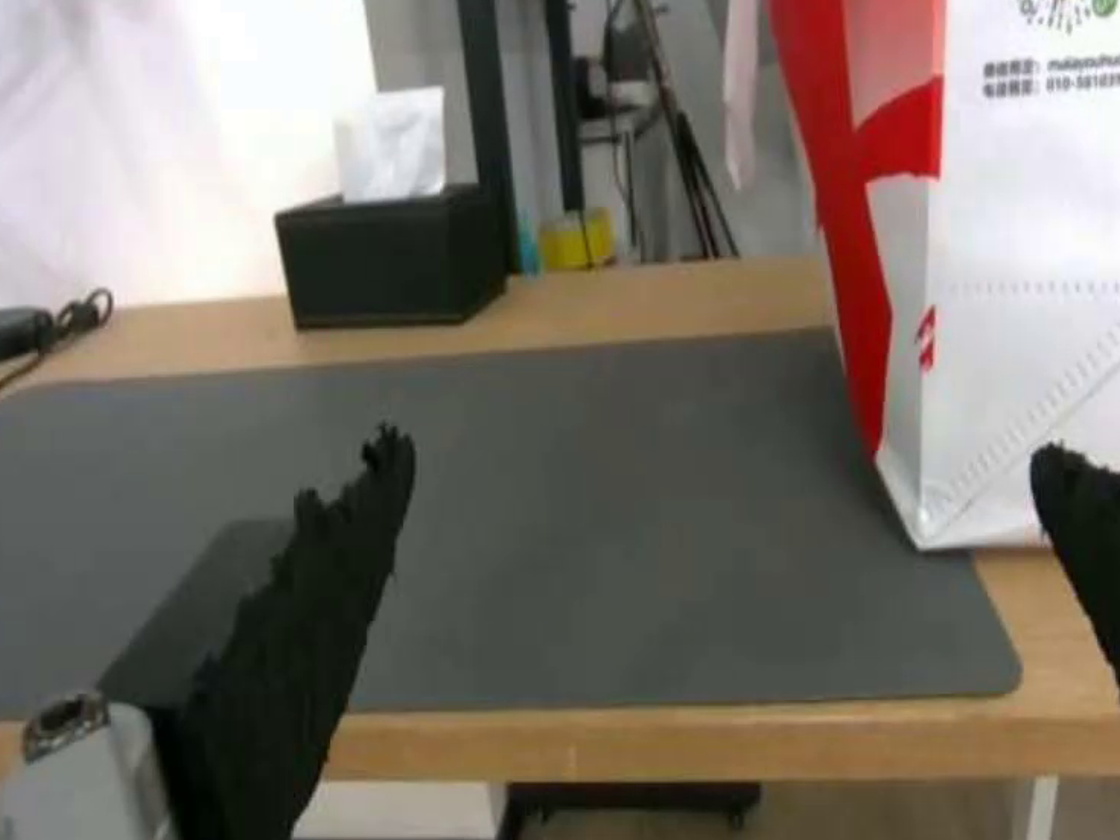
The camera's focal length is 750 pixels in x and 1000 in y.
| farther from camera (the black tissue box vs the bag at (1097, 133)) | The black tissue box. |
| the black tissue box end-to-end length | 9.1 inches. |
